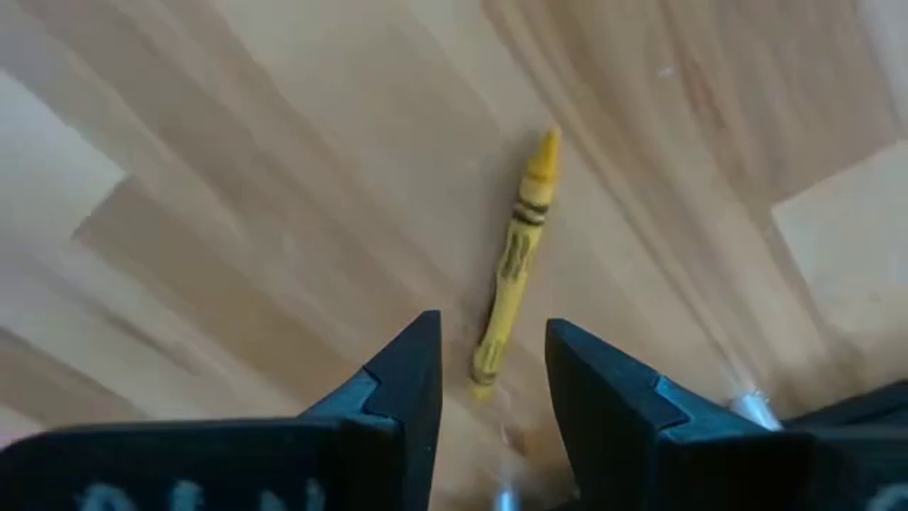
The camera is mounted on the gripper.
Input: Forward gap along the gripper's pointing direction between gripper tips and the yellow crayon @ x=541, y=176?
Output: About 19 mm
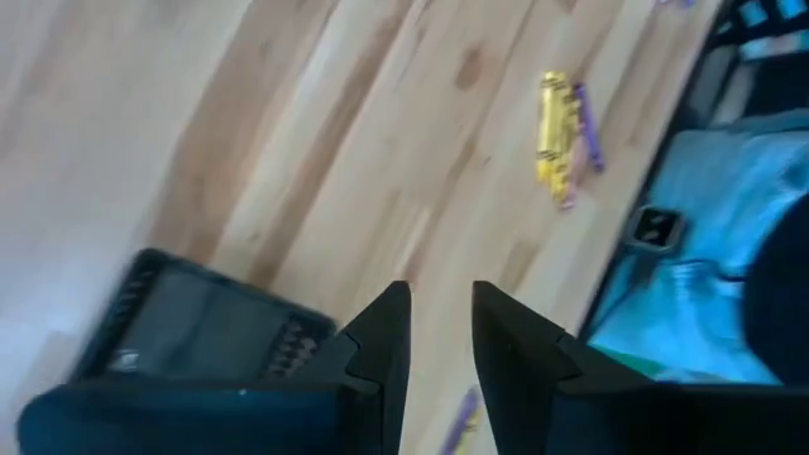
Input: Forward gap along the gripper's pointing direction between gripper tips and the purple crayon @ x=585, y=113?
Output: About 302 mm
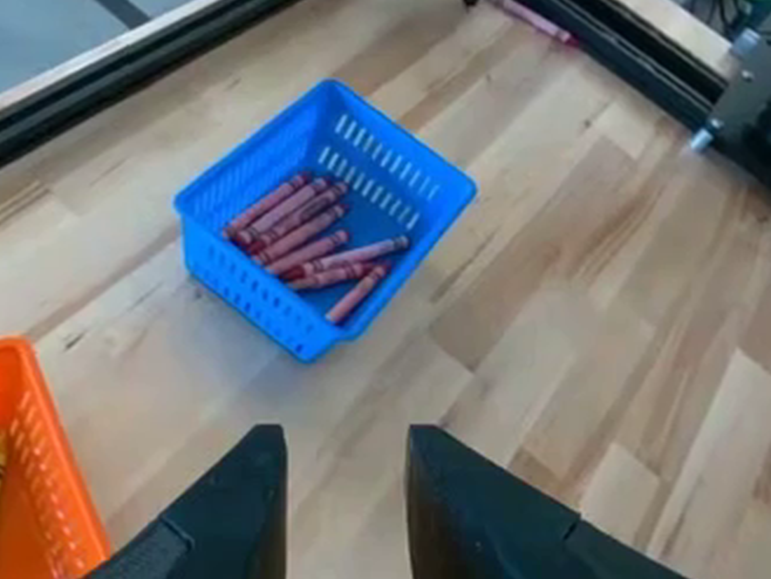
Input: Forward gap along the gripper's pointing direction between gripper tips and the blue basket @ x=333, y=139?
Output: About 392 mm
